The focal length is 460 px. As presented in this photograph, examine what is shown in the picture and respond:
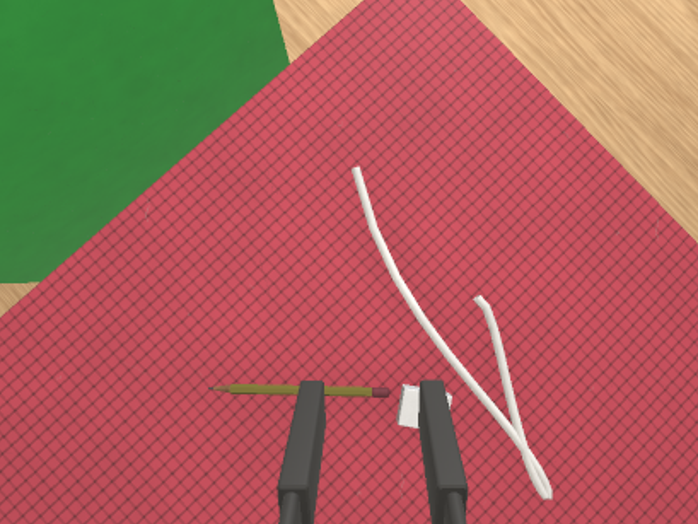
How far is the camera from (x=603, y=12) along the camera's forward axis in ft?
4.074

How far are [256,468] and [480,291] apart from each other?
210 mm

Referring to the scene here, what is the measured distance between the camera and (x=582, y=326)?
0.348m

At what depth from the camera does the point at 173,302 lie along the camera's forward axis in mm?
349

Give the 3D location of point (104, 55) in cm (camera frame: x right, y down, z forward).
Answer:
(-31.7, -27.0, 60.3)

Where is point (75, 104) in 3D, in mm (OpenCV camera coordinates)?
(-373, -216, 639)

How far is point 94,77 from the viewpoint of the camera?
0.622 m

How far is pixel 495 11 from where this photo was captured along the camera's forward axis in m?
1.242

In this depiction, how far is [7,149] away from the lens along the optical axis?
0.617 metres

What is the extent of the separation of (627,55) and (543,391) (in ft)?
4.229

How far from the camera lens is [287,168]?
1.157ft

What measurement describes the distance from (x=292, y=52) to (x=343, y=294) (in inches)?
42.55

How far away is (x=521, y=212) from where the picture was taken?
35.1cm

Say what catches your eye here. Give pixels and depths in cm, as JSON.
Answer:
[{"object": "pencil", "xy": [294, 390], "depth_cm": 34.0}]
